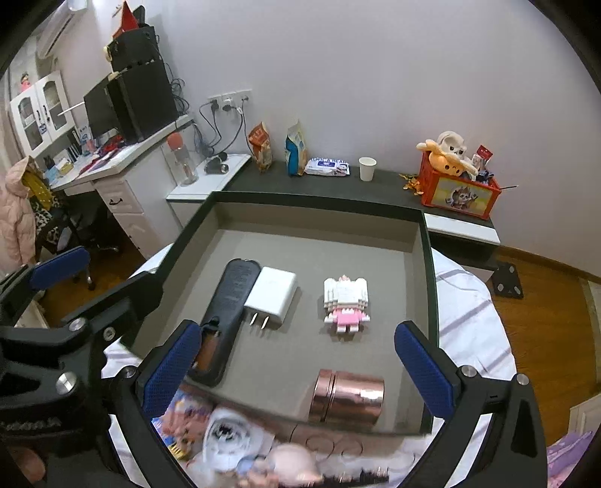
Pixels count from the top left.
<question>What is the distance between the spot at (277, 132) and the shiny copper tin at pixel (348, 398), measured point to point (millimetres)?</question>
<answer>1099 mm</answer>
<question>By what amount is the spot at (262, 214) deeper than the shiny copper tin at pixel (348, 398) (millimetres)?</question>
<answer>164 mm</answer>
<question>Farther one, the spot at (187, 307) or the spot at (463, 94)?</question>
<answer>the spot at (463, 94)</answer>
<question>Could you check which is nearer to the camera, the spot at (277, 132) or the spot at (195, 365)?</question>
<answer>the spot at (195, 365)</answer>
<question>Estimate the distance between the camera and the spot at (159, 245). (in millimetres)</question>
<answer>1024 mm</answer>
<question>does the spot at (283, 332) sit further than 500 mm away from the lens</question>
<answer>no</answer>
